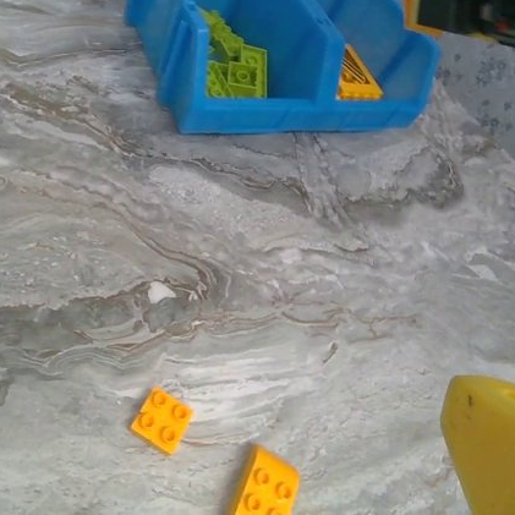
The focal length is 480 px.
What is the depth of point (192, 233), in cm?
41.9
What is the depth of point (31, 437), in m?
0.289
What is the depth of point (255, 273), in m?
0.415
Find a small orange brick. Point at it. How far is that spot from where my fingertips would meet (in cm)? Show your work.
Where the fingertips would meet: at (203, 402), depth ~ 9.3 cm
Small orange brick: at (162, 420), depth ~ 31.0 cm
Ahead = object depth - fingertip depth = 31.0 - 9.3 = 21.7 cm
Right of the fingertips ~ -2.4 cm
Down from the fingertips ~ 9.3 cm
Total distance = sqrt(ahead**2 + right**2 + down**2) = sqrt(21.7**2 + (-2.4)**2 + 9.3**2) = 23.7 cm
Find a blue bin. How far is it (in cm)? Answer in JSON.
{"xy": [301, 0], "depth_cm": 49.6}
